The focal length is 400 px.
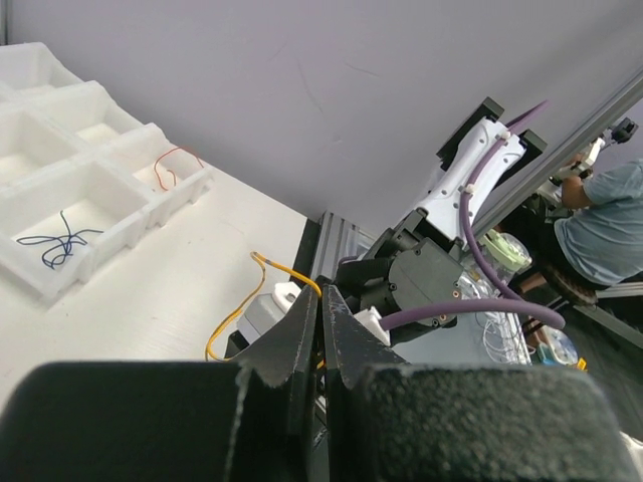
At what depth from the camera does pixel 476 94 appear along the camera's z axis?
703 millimetres

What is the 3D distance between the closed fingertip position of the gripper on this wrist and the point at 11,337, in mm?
459

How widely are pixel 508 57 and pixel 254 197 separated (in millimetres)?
527

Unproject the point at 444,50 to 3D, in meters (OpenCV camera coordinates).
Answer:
(0.205, -0.334, 0.664)

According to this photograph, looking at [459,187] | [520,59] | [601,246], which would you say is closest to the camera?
[459,187]

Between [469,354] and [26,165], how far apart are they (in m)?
0.873

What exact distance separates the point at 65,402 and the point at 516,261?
0.950m

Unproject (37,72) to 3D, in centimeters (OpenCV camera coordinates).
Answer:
(-50.4, -30.7, 68.6)

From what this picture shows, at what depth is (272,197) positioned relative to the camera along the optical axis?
907mm

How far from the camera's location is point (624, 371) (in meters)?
3.160

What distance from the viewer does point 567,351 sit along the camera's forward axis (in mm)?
2459

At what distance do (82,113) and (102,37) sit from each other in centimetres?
17.5

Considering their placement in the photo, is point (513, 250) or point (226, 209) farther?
point (513, 250)

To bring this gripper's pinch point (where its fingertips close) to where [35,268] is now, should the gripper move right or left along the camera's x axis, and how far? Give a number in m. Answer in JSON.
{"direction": "left", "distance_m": 0.337}

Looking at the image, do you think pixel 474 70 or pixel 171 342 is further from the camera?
pixel 474 70

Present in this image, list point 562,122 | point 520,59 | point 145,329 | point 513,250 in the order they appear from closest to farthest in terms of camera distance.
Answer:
point 145,329
point 520,59
point 562,122
point 513,250

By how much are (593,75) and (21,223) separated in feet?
2.949

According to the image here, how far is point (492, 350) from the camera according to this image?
88.7 centimetres

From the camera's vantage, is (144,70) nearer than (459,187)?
No

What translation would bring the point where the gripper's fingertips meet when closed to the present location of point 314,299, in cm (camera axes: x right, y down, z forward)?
(-0.1, -0.1, -2.6)

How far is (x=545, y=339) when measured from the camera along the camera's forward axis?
242.1 cm

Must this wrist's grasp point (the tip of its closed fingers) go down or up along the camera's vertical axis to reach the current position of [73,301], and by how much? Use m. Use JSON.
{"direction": "down", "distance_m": 0.052}

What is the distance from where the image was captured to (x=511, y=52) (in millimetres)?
652

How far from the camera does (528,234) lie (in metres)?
1.984

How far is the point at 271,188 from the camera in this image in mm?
891

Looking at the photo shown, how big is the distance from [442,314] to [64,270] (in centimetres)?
43.4

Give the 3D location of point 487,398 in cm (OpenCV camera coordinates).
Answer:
(1.3, 1.2, 3.2)
